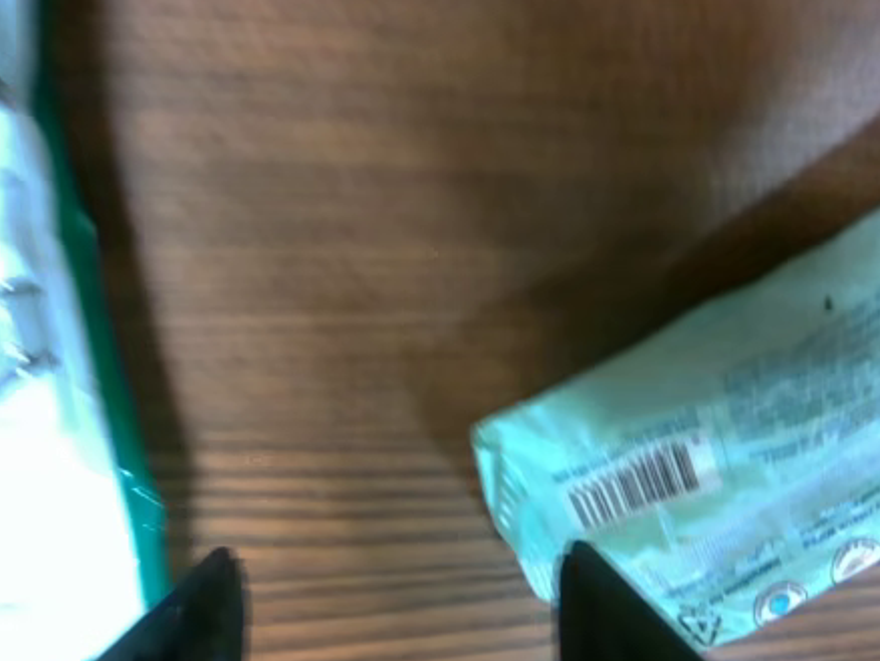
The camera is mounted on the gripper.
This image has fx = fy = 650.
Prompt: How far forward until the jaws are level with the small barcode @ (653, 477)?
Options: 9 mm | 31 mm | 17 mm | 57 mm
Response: 31 mm

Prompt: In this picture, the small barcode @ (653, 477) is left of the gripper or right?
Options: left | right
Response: right

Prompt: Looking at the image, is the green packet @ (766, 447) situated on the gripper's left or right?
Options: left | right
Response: right

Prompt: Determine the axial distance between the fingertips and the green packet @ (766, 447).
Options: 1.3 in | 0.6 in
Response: 1.3 in

